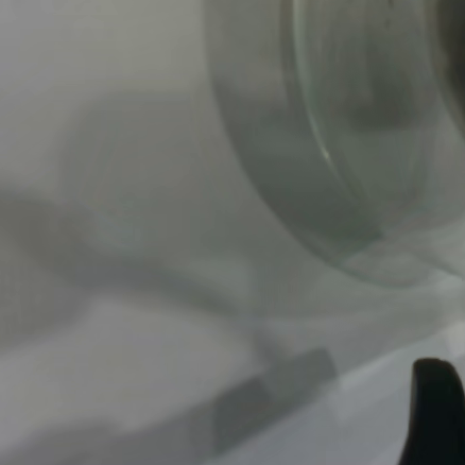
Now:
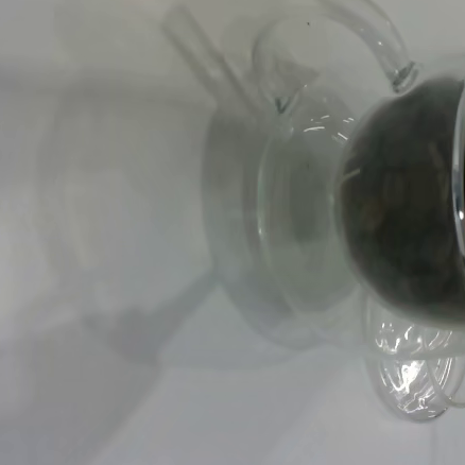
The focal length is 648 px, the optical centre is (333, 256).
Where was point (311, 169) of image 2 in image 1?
[395, 12]
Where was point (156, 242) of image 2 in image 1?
[131, 102]
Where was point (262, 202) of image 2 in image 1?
[315, 54]
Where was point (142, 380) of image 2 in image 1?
[122, 314]
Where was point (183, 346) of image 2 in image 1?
[191, 265]
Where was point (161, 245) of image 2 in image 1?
[141, 108]
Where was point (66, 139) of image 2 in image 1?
out of view
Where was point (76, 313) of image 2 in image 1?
out of view
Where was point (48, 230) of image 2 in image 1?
out of view
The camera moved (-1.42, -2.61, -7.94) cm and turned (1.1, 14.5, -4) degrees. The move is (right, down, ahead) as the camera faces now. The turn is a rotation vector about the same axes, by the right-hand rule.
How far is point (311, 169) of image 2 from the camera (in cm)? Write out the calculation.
In image 1: (395, 12)
Lens distortion: small
Corrected for the turn = (395, 12) rotated by (-1.1, -14.5, 4) degrees = (247, 24)
Disparity in y = 24 - 169 = -145 px
Pixels from centre = 24 - 256 = -232 px
Depth = (focal length * move down - pixels from centre * move ahead) / disparity = (648 * (-2.61) - (-232) * (-7.94)) / (-145) = (-1691.28 - 1842.08) / (-145) = -3533.36 / (-145) = 24.4 cm
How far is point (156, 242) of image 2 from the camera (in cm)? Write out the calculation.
In image 1: (131, 102)
Lens distortion: small
Corrected for the turn = (131, 102) rotated by (-1.1, -14.5, 4) degrees = (-54, 76)
Disparity in x = -54 - 156 = -210 px
Pixels from centre = -54 - 333 = -387 px
Depth = (focal length * move right - pixels from centre * move ahead) / disparity = (648 * (-1.42) - (-387) * (-7.94)) / (-210) = (-920.16 - 3072.78) / (-210) = -3992.94 / (-210) = 19.0 cm
